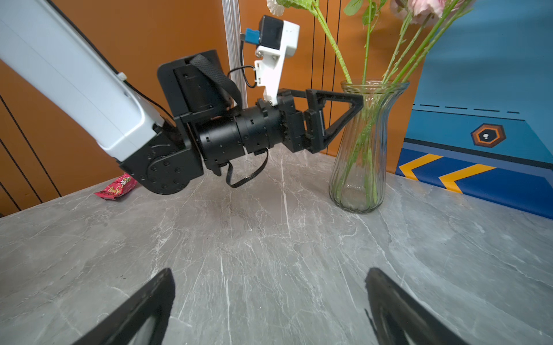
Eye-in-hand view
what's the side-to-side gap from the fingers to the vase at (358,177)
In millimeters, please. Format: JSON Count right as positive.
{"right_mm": 164}
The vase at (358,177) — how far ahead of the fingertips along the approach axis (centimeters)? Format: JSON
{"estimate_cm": 24.2}
